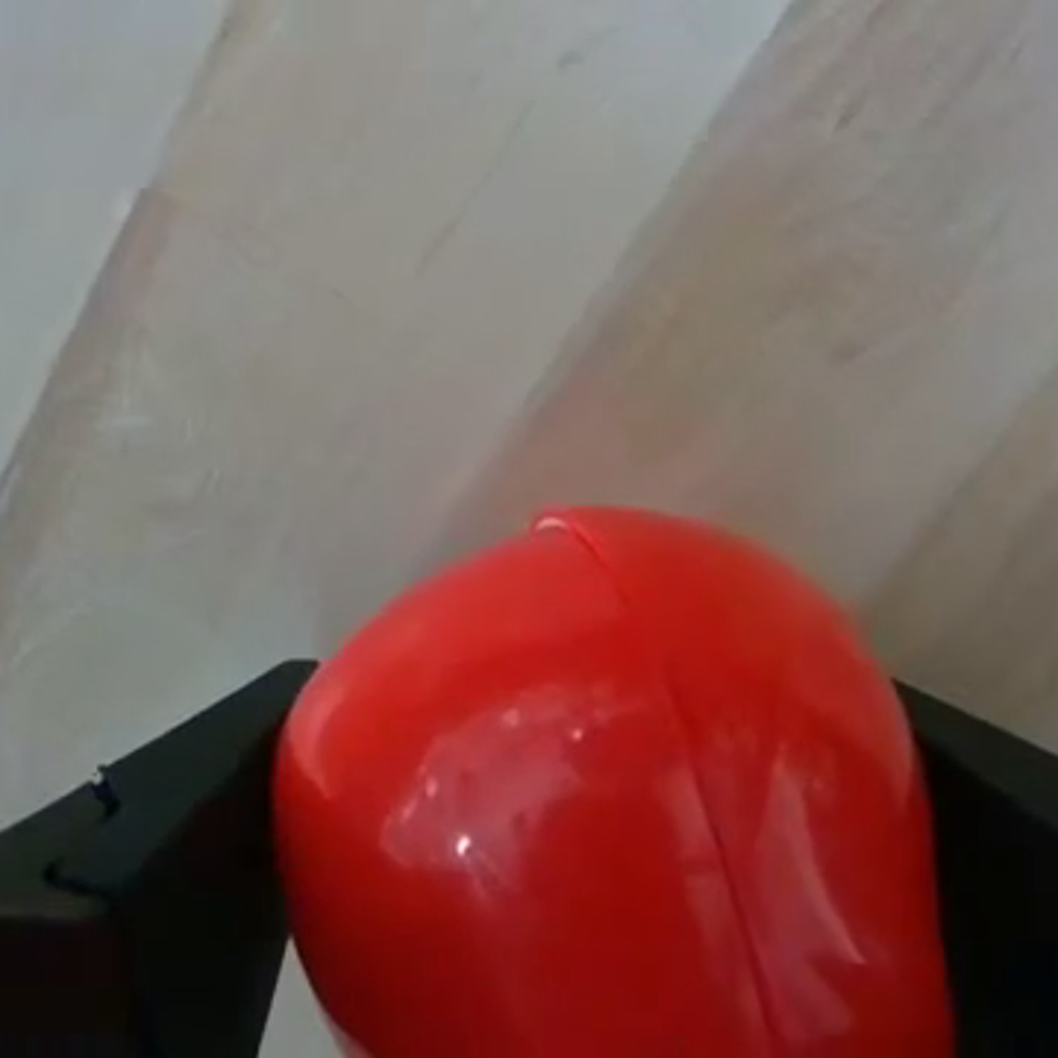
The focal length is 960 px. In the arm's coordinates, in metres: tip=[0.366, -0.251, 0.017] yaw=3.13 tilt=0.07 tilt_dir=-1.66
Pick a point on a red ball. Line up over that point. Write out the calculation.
Red ball: pixel (606, 777)
Going straight down, the gripper lands at: (569, 704)
Offset right in the image ≈ -0.001 m
Offset up in the image ≈ 0.013 m, ignoring height (the point only appears below the landing spot because of the viewpoint)
Image right, in the arm's axes = (cos(yaw), sin(yaw)) = (cos(3.13), sin(3.13)) = (-1.000, 0.012)
Image up, in the arm's axes = (-sin(yaw), cos(yaw)) = (-0.012, -1.000)
Move = offset right × image right + offset up × image up = -0.001 × (-1.000, 0.012) + 0.013 × (-0.012, -1.000) = (0.001, -0.013) m
Target = tip + move = (0.366, -0.251) + (0.001, -0.013) = (0.367, -0.264) m
Distance to move = √(0.001² + (-0.013)²) = 0.013 m
Lined up before moving (within 0.02 m)? 0.013 < 0.02, so yes
